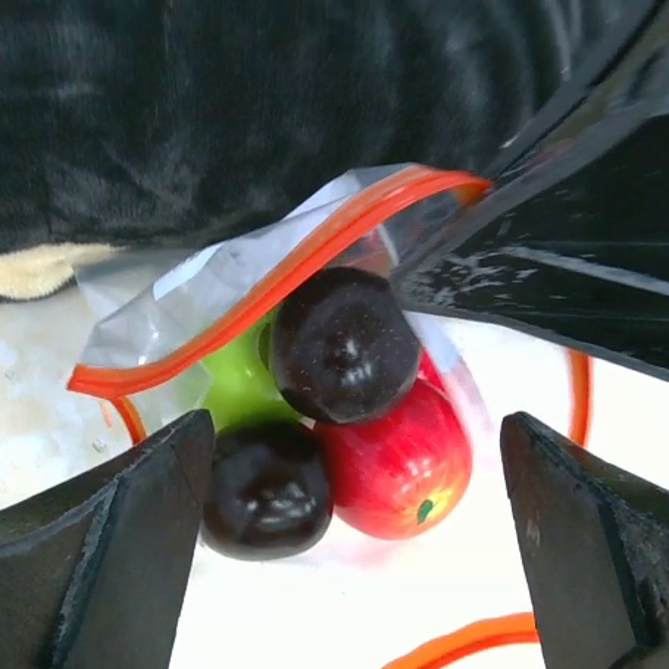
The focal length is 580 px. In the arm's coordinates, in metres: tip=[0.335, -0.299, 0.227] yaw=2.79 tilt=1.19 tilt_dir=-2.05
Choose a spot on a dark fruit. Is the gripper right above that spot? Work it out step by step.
Dark fruit: pixel (269, 506)
Where the gripper would land: (288, 467)
Gap right in the picture: about -0.007 m
Gap up in the picture: about -0.015 m
Picture right, in the arm's axes = (cos(yaw), sin(yaw)) = (cos(2.79), sin(2.79)) = (-0.939, 0.344)
Picture up, in the arm's axes = (-sin(yaw), cos(yaw)) = (-0.344, -0.939)
Move = gap right * picture right + gap up * picture up = -0.007 * (-0.939, 0.344) + (-0.015) * (-0.344, -0.939) = (0.012, 0.012) m
Target = tip + move = (0.335, -0.299) + (0.012, 0.012) = (0.347, -0.287) m
Distance to move = sqrt(0.012^2 + 0.012^2) = 0.017 m
Lined up (within 0.02 m)? 0.017 < 0.02, so yes
